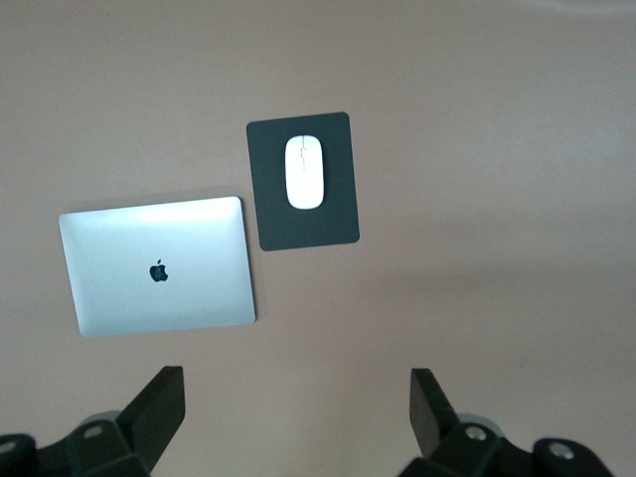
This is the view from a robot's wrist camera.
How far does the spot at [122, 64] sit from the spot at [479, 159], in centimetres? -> 58.4 centimetres.
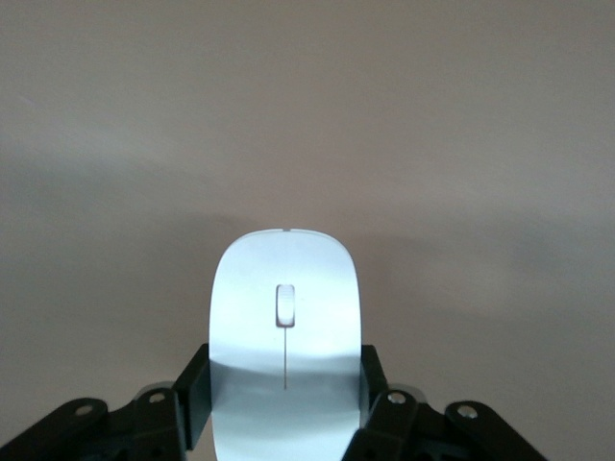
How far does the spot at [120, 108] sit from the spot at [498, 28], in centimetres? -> 24.4 centimetres.
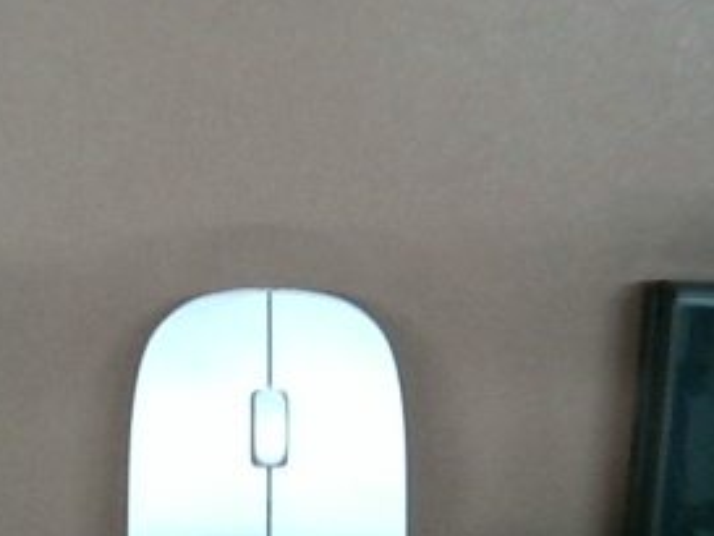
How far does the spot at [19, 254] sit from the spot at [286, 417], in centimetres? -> 6.9 centimetres.
